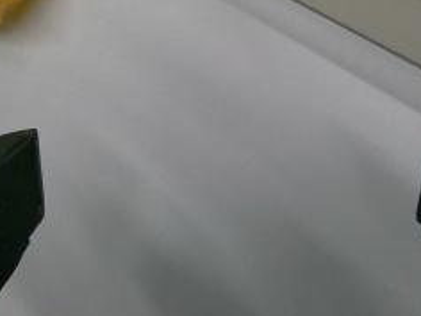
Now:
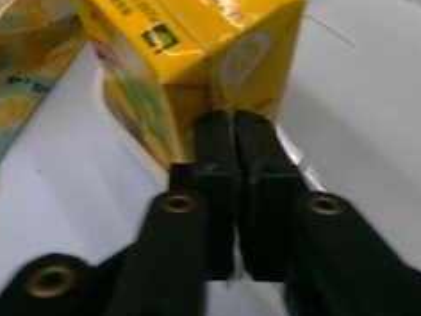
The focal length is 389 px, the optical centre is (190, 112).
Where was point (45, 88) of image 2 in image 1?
out of view
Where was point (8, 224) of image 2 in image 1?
[85, 8]
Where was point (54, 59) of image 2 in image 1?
out of view
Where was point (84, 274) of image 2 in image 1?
on the gripper
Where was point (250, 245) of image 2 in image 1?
out of view
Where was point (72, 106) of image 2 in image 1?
out of view
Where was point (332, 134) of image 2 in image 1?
out of view
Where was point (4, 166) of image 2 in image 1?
out of view
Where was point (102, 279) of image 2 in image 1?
on the gripper
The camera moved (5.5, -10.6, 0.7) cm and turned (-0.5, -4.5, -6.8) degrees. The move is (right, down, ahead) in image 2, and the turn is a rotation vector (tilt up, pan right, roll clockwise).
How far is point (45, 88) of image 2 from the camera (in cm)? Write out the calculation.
Match in image 1: out of view, so can't triangulate
Estimated depth ~ 20.6 cm
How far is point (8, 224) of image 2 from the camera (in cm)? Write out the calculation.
Match in image 1: (85, 8)
Lens distortion: small
With the camera's turn undone = (85, 8) rotated by (0.5, 4.5, 6.8) degrees = (130, -4)
Disparity in y = -4 - 224 = -228 px
Pixels from centre = -4 - 112 = -116 px
Depth = (focal length * move down - pixels from centre * move ahead) / disparity = (389 * (-10.6) - (-116) * 0.7) / (-228) = (-4123.4 - (-81.2)) / (-228) = -4042.2 / (-228) = 17.7 cm
